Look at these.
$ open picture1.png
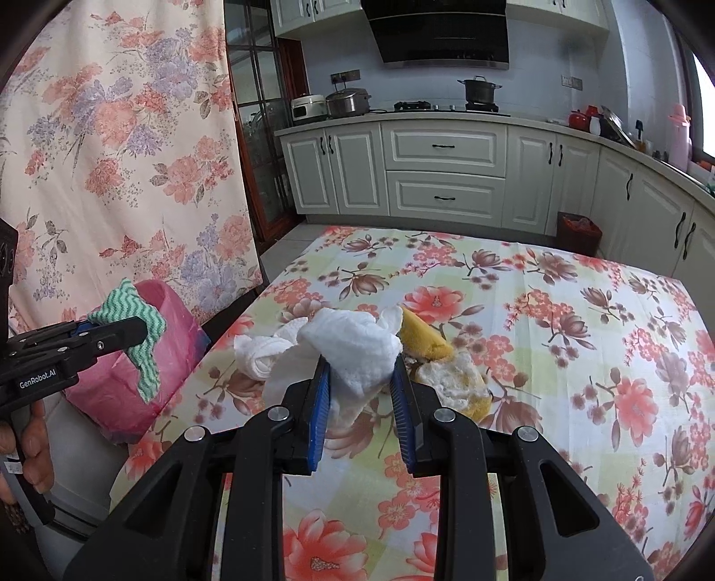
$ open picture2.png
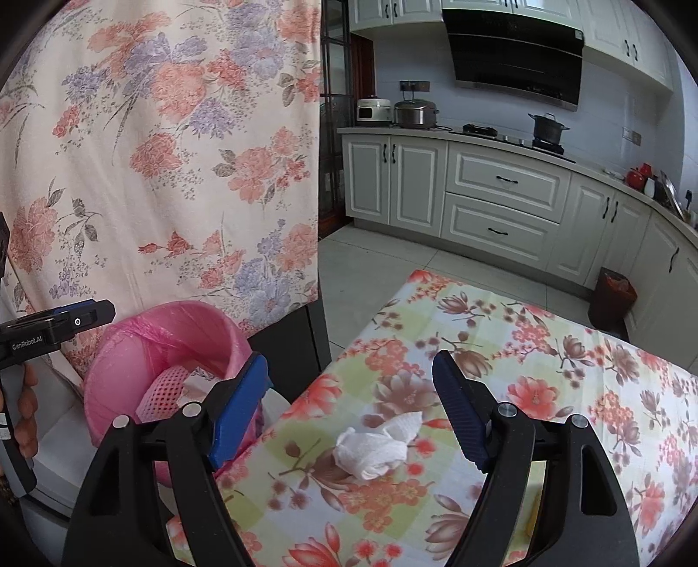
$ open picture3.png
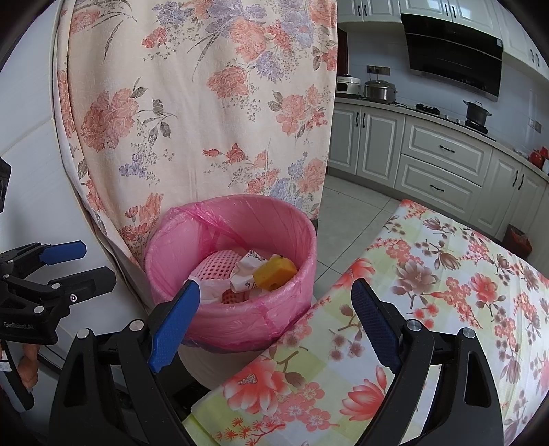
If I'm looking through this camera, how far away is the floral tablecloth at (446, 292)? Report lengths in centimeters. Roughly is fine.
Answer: 25 centimeters
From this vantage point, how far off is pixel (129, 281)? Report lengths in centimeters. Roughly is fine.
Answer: 34 centimeters
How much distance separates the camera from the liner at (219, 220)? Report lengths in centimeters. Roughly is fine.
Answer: 38 centimeters
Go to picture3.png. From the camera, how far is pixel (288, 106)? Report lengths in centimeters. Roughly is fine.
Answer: 47 centimeters
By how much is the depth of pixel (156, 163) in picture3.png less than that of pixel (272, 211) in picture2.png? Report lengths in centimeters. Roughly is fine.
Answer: 22 centimeters
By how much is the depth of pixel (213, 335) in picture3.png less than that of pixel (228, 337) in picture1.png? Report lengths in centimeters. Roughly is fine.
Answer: 12 centimeters
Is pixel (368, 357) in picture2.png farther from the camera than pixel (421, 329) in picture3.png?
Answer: Yes
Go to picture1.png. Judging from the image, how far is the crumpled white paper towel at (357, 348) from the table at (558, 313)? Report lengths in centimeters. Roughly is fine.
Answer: 32 centimeters
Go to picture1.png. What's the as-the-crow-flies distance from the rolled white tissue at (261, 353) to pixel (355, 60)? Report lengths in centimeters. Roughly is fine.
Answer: 232 centimeters
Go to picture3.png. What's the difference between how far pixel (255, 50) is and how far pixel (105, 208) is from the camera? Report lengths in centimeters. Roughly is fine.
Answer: 6 centimeters
